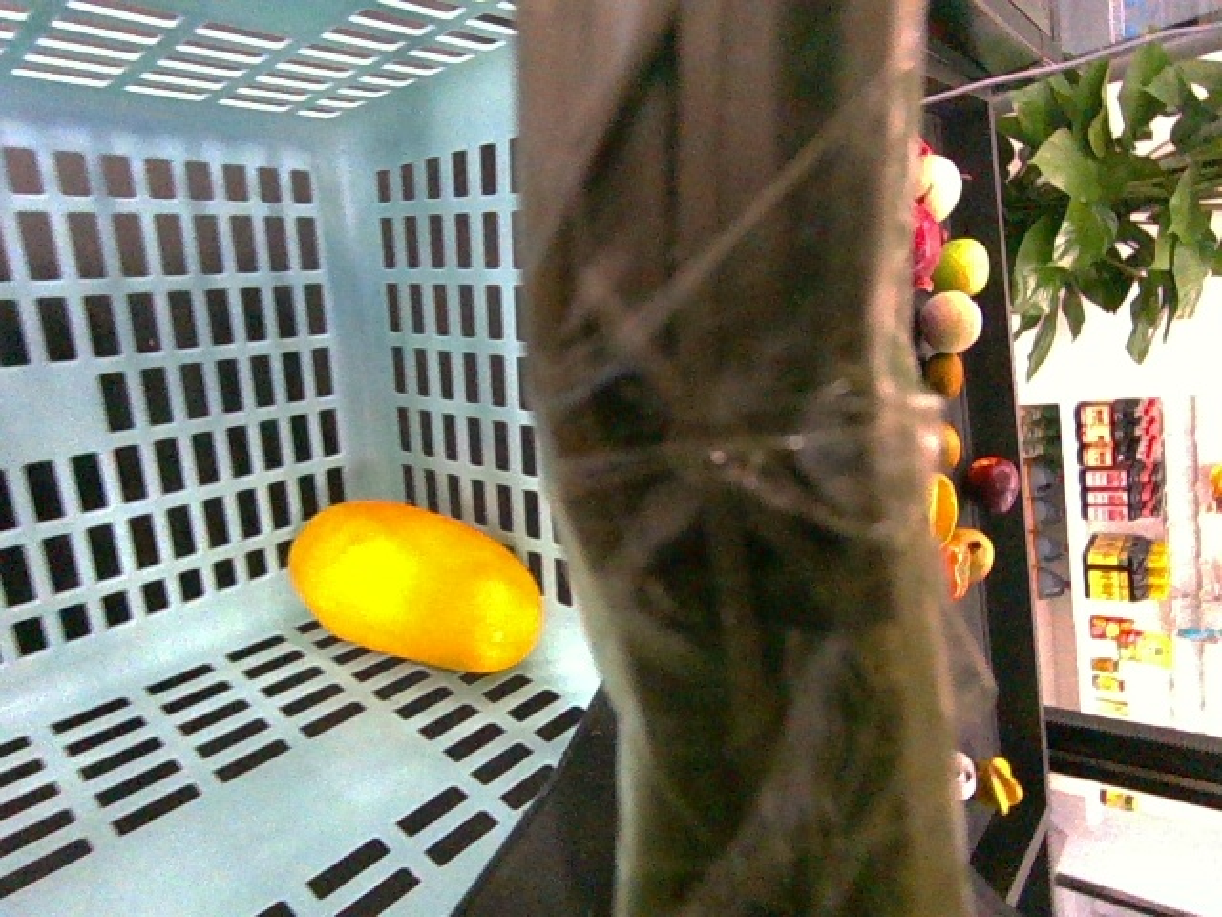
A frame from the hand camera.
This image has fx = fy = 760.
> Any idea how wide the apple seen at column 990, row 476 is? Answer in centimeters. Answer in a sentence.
Side to side, the width of the apple seen at column 990, row 476 is about 6.9 cm.
